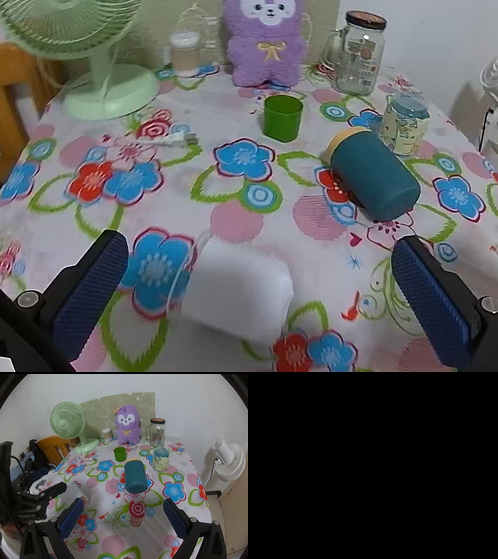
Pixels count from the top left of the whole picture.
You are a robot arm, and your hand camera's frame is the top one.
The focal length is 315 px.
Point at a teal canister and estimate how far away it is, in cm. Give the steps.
Position in the image: (374, 173)
Edge pixels: (349, 194), (395, 153)
Size in the image = sqrt((395 - 349)^2 + (194 - 153)^2) = 62 px
True size ≈ 6.7 cm
Depth = focal length * true size / size in the image = 315 * 6.7 / 62 = 34.0 cm
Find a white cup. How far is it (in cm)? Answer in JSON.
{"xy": [243, 290], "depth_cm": 19.6}
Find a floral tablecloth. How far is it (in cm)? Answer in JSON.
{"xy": [174, 211], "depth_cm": 31.8}
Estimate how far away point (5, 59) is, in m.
0.46
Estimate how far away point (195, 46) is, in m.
0.54
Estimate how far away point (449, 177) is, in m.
0.38
